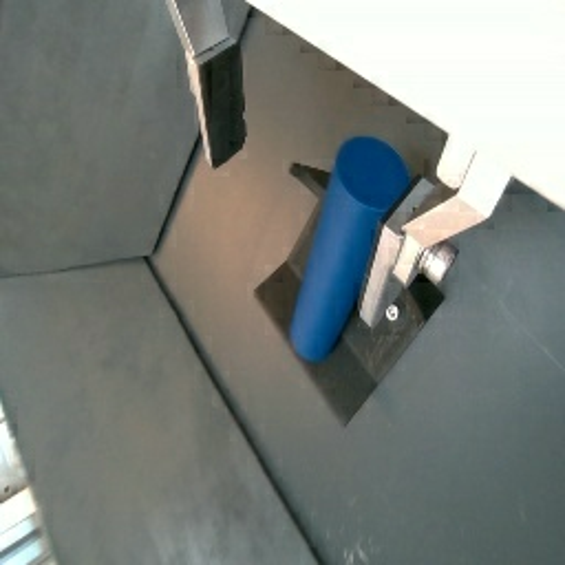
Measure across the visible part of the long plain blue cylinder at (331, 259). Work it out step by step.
Real span ≈ 14.7 cm
Edges: (293, 346), (384, 144)
Span in the image = √((384 − 293)² + (346 − 144)²) = 222 px
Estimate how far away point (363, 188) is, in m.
0.172
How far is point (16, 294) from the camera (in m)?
0.442
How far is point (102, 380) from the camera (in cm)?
40.3
